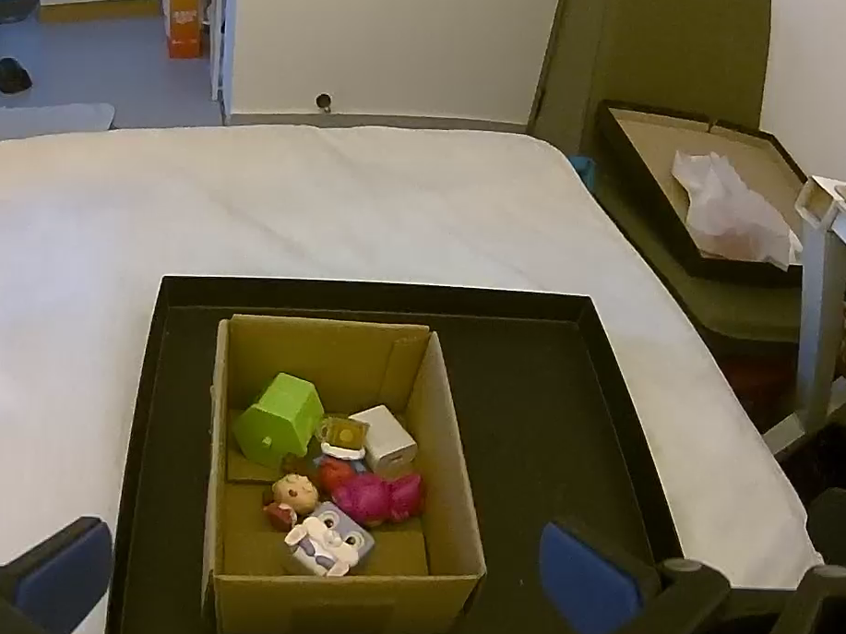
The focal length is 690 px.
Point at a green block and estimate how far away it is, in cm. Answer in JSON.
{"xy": [279, 419], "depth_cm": 47.3}
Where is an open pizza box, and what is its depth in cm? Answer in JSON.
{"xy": [662, 149], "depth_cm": 93.8}
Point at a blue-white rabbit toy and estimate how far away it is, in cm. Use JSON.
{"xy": [326, 542], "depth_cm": 42.0}
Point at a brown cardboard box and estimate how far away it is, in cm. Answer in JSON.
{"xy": [345, 598], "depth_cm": 36.6}
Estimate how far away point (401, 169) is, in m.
0.87
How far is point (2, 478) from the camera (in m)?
0.48
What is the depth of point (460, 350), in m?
0.62
